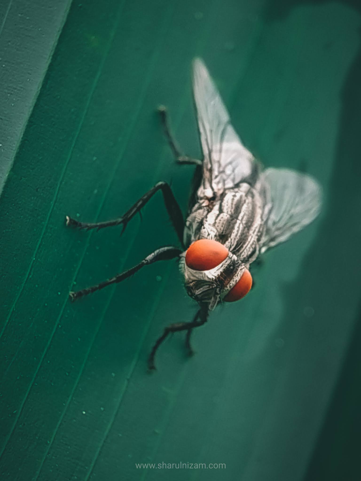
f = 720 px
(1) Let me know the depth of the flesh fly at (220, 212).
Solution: 0.037 meters
